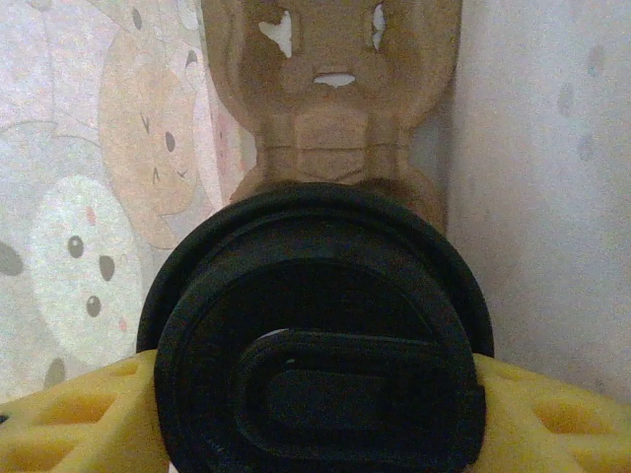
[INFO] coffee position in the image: (320, 334)
